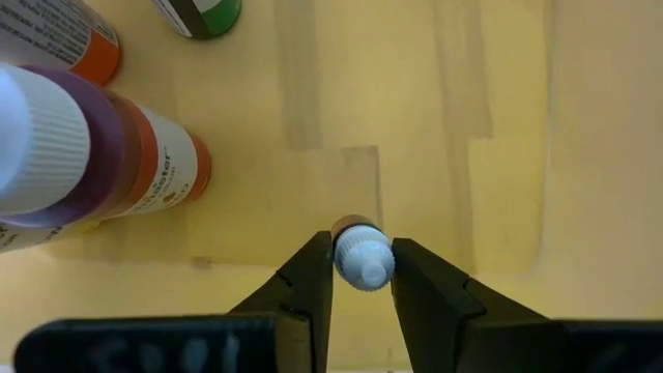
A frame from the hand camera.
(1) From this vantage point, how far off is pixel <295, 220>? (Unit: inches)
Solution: 6.0 inches
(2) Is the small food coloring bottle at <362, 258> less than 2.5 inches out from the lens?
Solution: No
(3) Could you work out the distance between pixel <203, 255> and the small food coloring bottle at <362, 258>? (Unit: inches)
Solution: 3.6 inches
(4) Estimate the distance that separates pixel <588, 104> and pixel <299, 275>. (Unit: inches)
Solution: 6.9 inches
